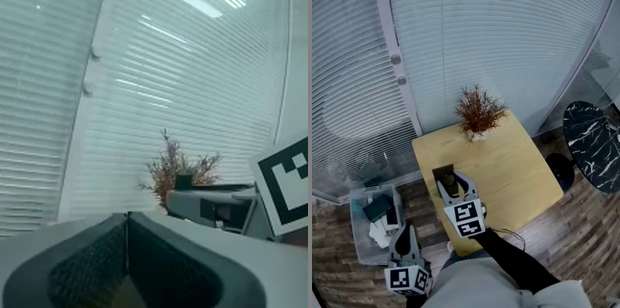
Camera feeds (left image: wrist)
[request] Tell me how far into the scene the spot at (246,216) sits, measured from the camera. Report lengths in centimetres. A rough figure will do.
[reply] 19 cm.
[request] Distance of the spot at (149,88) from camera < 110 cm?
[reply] Yes.
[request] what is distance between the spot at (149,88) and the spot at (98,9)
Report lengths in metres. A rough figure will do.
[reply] 0.27 m.
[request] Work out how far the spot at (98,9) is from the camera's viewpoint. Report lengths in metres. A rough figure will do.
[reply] 0.46 m.
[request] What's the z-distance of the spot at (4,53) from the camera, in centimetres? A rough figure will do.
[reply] 39 cm.
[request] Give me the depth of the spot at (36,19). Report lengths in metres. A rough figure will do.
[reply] 0.40 m.
